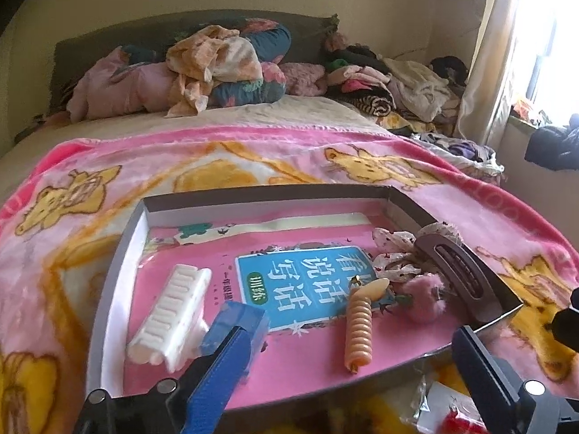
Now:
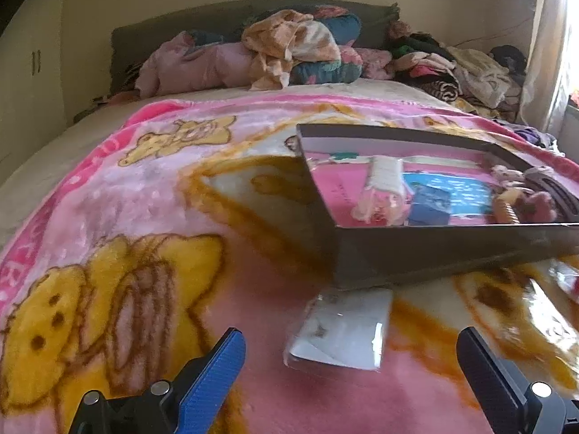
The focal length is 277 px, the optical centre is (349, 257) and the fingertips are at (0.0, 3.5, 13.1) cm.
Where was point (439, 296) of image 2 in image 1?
out of view
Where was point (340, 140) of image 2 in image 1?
[191, 210]
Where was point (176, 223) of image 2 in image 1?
[34, 335]
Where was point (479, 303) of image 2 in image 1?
out of view
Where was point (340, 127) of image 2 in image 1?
[192, 195]
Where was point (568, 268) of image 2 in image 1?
[443, 392]
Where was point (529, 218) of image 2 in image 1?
[402, 316]
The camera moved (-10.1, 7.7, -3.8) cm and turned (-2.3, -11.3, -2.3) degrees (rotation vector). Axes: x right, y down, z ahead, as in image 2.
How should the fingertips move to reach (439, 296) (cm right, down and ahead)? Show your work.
Match in image 1: out of view, so can't triangulate
Depth ≈ 15.8 cm
Right of the camera ≈ 5.4 cm
Down from the camera ≈ 2.3 cm
From the fingertips = (right, down, depth) - fingertips = (5.4, 2.3, 15.8) - (0.0, 3.5, 13.1) = (5.4, -1.2, 2.7) cm
Between the fingers? no
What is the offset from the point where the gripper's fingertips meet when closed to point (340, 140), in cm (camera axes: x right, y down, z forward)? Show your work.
Match in image 1: (191, 210)
Lens distortion: too large to triangulate
Depth ≈ 31.3 cm
Right of the camera ≈ -1.1 cm
Down from the camera ≈ -14.2 cm
From the fingertips = (right, down, depth) - fingertips = (-1.1, -14.2, 31.3) - (0.0, 3.5, 13.1) = (-1.1, -17.7, 18.2) cm
Between the fingers? no
